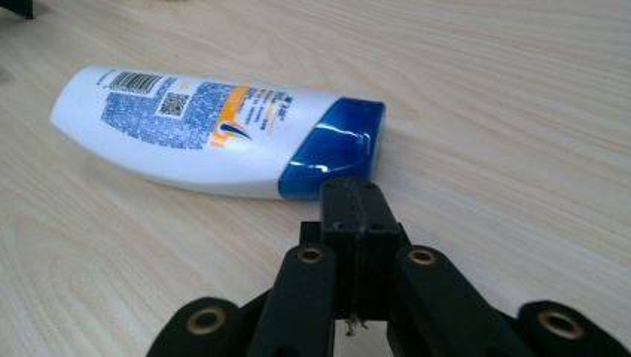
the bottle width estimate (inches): 2
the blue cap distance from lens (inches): 5
